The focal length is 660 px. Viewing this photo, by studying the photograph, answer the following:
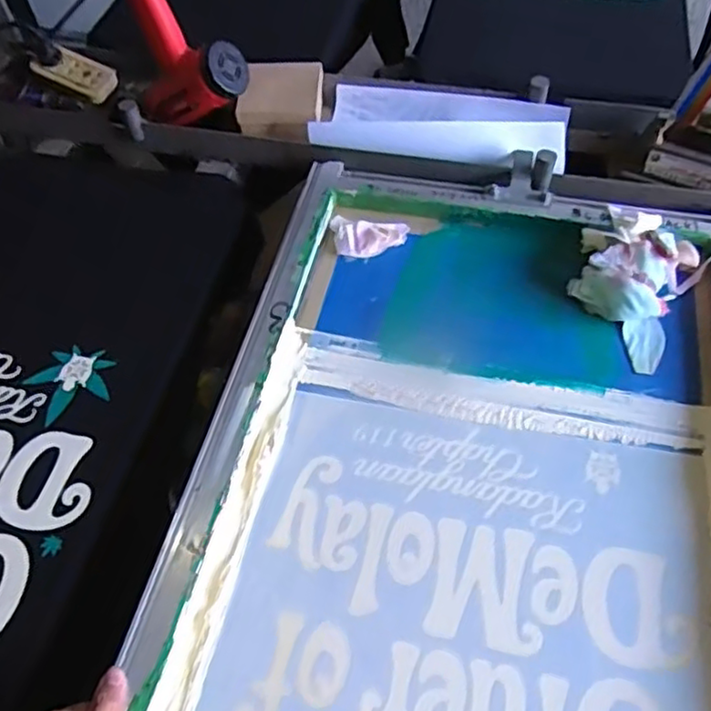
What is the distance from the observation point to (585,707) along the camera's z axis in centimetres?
51.7

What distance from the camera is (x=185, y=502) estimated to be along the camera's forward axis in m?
0.601

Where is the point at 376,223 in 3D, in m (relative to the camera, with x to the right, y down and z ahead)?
(0.025, -0.162, 0.814)

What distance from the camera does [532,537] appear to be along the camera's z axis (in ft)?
1.957

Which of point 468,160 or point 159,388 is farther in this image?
point 468,160

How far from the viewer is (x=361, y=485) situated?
0.633m

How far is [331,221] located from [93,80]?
0.471 metres

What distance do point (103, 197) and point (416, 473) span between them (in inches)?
30.03

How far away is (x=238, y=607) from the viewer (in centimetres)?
56.9

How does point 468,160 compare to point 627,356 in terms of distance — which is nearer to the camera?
point 627,356

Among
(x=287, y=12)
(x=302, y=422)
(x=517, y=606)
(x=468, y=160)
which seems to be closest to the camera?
(x=517, y=606)

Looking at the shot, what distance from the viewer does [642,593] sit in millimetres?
564

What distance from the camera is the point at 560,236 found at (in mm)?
793

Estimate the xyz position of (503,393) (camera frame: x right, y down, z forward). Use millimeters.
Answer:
(154, 39, 686)

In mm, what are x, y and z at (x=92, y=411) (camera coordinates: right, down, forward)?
(-275, 59, 692)

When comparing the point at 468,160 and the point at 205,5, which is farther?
the point at 205,5

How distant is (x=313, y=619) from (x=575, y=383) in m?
0.351

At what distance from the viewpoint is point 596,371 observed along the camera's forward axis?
0.694 m

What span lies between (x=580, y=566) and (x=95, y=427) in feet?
1.603

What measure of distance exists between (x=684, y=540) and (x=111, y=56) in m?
1.061

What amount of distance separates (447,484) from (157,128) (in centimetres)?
66.0

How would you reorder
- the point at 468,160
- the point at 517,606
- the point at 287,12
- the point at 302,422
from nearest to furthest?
the point at 517,606 < the point at 302,422 < the point at 468,160 < the point at 287,12

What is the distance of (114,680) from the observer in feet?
1.665
